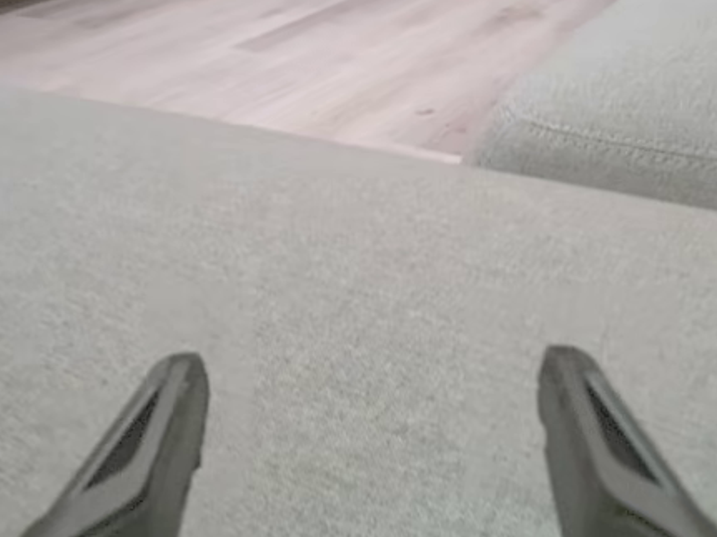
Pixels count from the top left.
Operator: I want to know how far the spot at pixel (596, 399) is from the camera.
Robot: ~9.2 centimetres
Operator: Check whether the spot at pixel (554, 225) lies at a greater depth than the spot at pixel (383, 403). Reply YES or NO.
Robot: YES
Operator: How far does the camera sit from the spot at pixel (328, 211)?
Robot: ~29.7 centimetres
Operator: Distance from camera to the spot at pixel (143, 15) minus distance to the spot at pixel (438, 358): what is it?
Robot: ~189.1 centimetres
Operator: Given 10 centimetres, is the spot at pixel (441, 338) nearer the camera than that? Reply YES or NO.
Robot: NO
